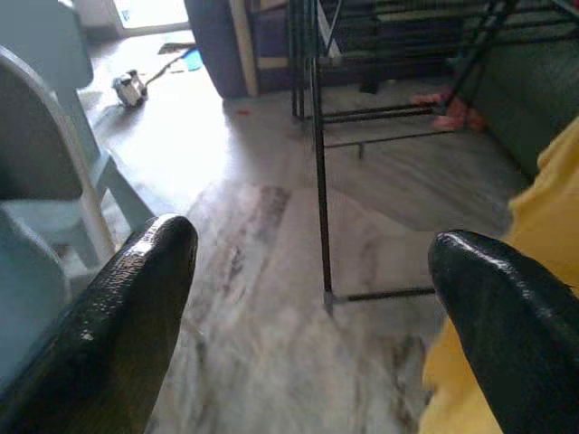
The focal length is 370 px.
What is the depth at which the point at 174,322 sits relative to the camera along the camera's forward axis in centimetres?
8.4

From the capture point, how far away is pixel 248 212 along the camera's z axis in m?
1.074

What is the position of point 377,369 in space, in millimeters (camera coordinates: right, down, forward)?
(177, 314, 755)

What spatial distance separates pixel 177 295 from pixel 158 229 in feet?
0.053

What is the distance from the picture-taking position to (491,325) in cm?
7.4

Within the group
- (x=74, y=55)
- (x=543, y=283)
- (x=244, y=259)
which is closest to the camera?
(x=543, y=283)

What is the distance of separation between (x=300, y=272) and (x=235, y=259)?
17.6 cm

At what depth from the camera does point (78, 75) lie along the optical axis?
0.766 metres

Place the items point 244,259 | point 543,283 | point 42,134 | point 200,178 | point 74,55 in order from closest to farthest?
point 543,283
point 42,134
point 74,55
point 244,259
point 200,178

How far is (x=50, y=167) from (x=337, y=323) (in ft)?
2.132

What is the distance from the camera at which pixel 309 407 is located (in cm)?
71.5

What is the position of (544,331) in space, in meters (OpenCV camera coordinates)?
(0.042, 0.019, 0.060)

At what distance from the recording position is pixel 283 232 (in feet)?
3.317

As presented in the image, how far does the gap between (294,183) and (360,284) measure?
0.395 m

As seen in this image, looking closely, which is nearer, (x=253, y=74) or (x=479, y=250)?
(x=479, y=250)

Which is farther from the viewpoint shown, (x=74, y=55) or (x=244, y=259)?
(x=244, y=259)

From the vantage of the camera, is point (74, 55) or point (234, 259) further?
point (234, 259)

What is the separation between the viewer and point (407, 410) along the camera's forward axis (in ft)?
2.308

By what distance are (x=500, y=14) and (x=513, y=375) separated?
1.133 m

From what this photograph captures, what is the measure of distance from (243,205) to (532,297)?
104.5 centimetres

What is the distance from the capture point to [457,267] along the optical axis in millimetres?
88

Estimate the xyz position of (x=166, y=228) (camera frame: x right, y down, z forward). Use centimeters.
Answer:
(-3.0, 0.3, 8.7)

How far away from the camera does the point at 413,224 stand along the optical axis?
38.91 inches
